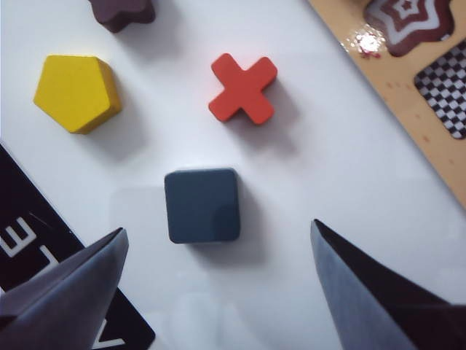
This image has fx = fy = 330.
(1) Can I get the width of the cube at x=203, y=205? Report lengths in millimeters. Tell me briefly.
Solution: The cube at x=203, y=205 is approximately 33 mm in width.
(2) How far is it from the yellow pentagon at x=76, y=94 over to the cube at x=203, y=205? Report lengths in millimeters. Tell me briefly.
Solution: The yellow pentagon at x=76, y=94 and the cube at x=203, y=205 sit about 75 mm from each other.
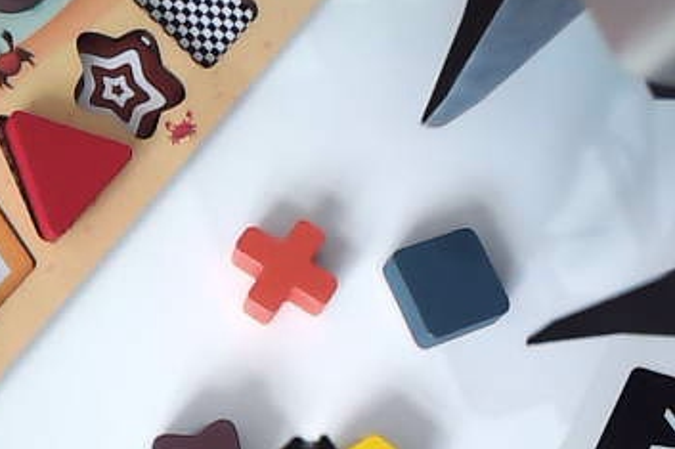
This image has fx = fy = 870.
(3) How far is it from the cube at x=444, y=283 over to the red triangle at x=64, y=167? Report lengths in millimeters. Tell me briefly.
Solution: The cube at x=444, y=283 and the red triangle at x=64, y=167 sit about 142 mm from each other.
